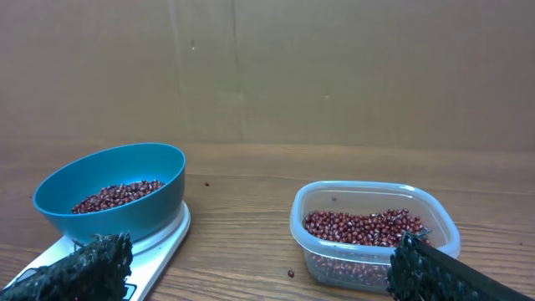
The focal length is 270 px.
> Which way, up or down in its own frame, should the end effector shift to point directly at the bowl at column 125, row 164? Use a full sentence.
To aim directly at the bowl at column 125, row 164, the end effector must shift, in its own frame, down.
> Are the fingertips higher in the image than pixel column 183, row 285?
Yes.
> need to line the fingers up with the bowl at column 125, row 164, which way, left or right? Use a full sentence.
To grasp the bowl at column 125, row 164, the jaws have to slide left.
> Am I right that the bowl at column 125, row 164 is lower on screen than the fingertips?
No.
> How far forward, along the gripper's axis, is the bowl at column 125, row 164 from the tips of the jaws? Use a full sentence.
The axial distance from the jaws to the bowl at column 125, row 164 is 285 mm.
